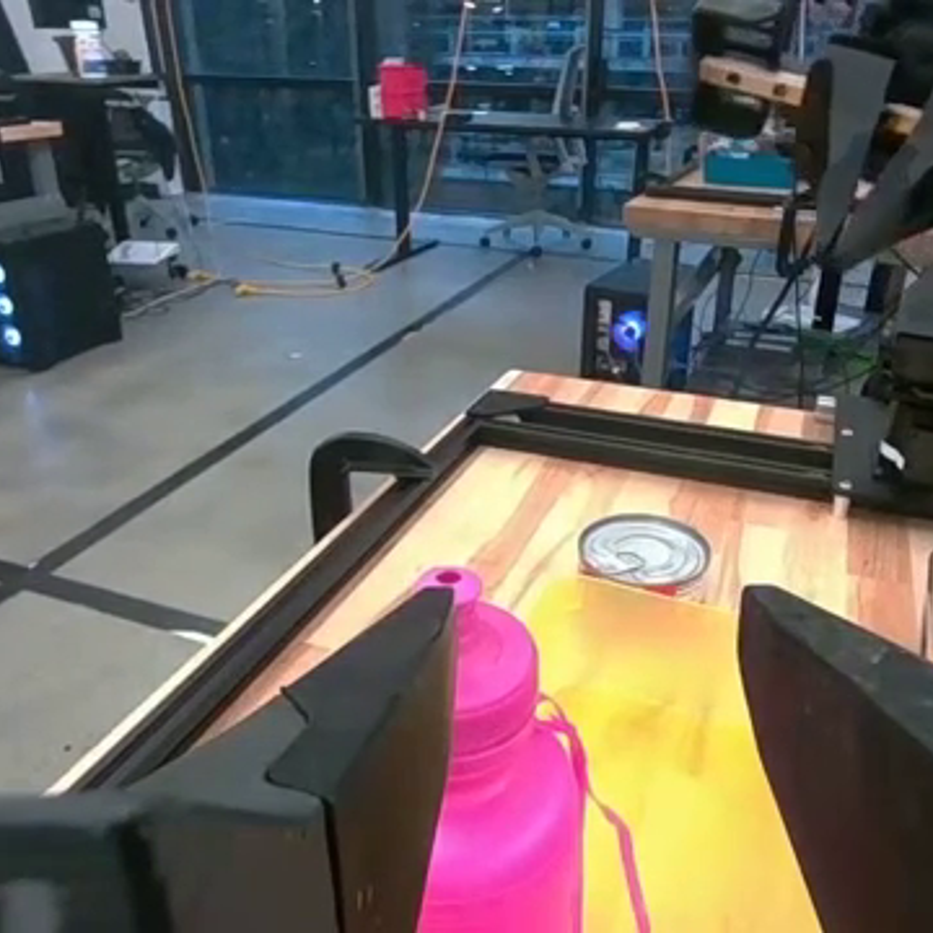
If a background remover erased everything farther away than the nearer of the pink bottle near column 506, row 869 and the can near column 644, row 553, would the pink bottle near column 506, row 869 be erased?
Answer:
no
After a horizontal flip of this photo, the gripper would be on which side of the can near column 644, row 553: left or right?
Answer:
right
